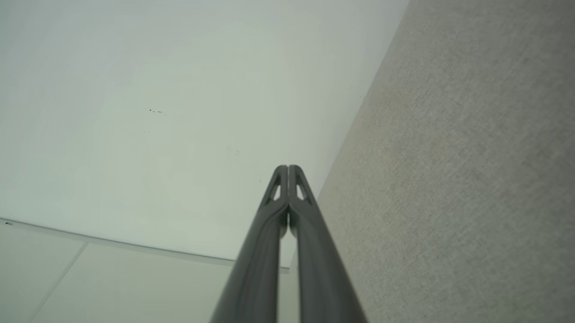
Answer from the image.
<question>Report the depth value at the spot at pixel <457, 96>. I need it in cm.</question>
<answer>18.2 cm</answer>
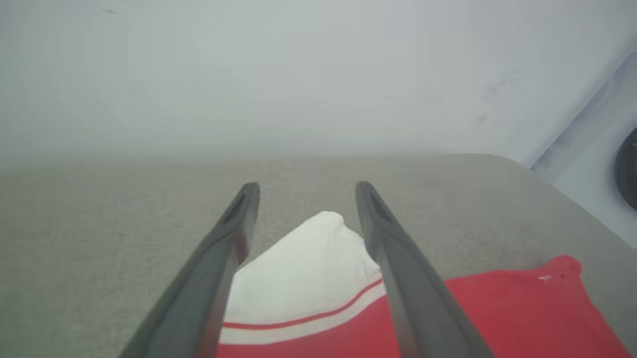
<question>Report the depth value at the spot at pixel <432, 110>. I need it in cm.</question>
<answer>61.2 cm</answer>
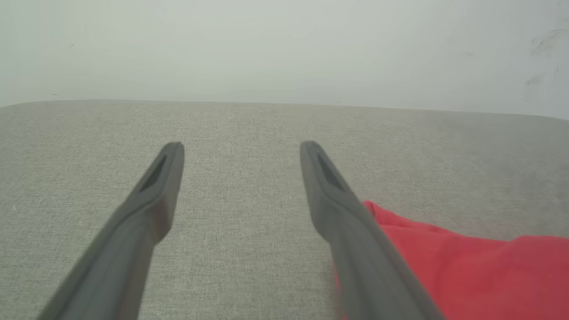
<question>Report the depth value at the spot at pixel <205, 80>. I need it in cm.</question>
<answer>62.6 cm</answer>
